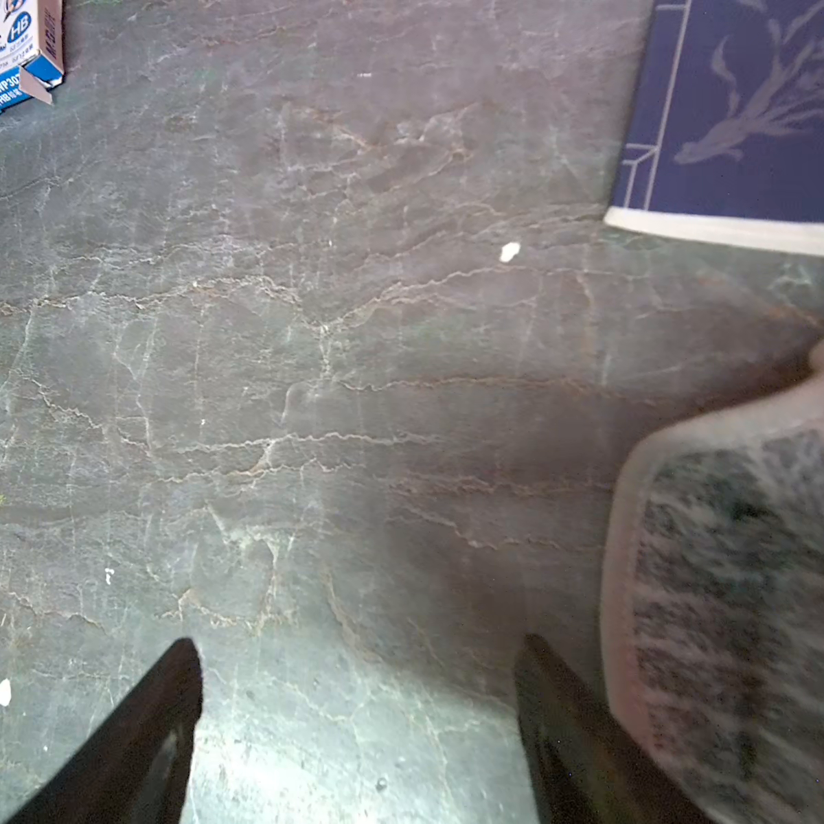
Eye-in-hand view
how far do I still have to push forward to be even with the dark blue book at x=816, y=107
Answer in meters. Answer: 0.090 m
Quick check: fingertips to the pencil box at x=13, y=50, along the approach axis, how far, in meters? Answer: 0.228 m
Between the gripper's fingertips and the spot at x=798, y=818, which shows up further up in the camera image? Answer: the gripper's fingertips
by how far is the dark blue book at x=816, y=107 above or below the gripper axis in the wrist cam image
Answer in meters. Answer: 0.100 m up
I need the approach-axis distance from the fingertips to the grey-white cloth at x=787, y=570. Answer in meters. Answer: 0.023 m
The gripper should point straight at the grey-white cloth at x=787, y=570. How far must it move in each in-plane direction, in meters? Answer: 0.106 m to the right / 0.003 m up
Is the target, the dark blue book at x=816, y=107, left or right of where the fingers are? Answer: right
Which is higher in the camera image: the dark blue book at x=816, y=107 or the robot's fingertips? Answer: the dark blue book at x=816, y=107
